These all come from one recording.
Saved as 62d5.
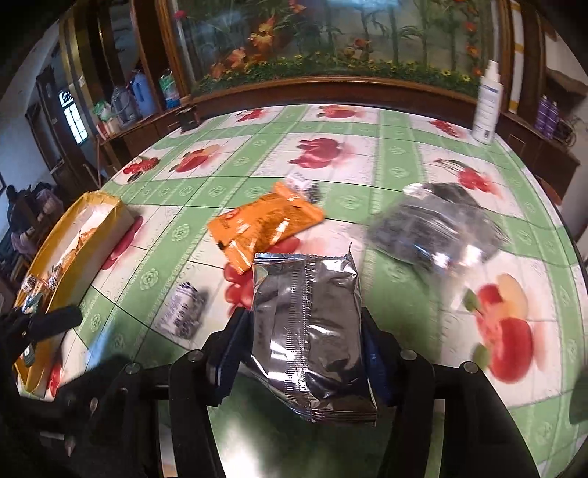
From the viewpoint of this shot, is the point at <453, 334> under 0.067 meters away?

no

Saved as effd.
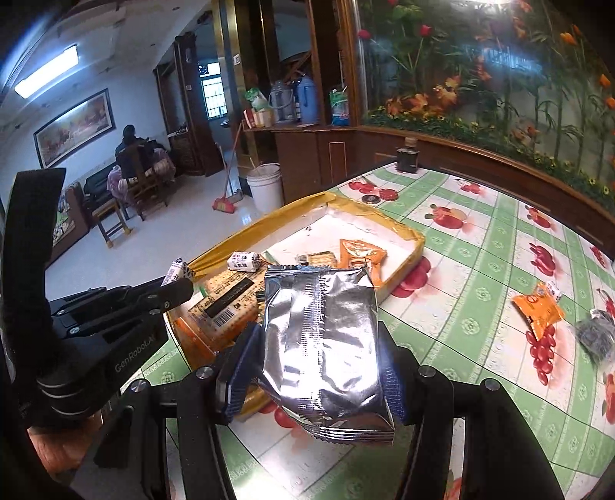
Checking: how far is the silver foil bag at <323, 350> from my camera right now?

That's 0.10 meters.

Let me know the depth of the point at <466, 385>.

It's about 0.07 meters away.

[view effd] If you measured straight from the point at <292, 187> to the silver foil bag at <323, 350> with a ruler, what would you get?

Roughly 1.78 meters.

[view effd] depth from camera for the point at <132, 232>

The depth is 2.25 meters.

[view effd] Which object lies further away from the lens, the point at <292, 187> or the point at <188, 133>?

The farther one is the point at <188, 133>.

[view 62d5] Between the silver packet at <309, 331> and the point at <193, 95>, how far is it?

approx 1.53 meters

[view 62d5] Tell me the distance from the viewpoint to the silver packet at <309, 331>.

Roughly 0.10 meters from the viewpoint.

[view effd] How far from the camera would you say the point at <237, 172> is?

It's 2.32 meters away.

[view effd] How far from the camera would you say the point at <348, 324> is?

Around 0.11 meters.

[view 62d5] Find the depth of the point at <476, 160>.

0.24 meters, roughly.

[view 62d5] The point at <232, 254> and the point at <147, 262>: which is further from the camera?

The point at <147, 262> is the more distant one.

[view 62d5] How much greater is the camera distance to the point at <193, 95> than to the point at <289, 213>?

Just about 0.86 meters.

